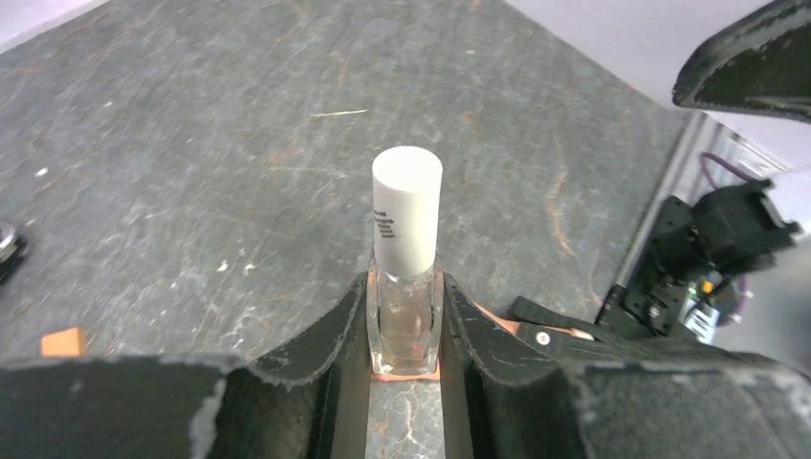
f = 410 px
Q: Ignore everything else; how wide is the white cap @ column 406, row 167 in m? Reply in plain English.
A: Something like 0.014 m.
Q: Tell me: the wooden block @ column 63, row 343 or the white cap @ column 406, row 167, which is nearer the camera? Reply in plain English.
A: Closer: the white cap
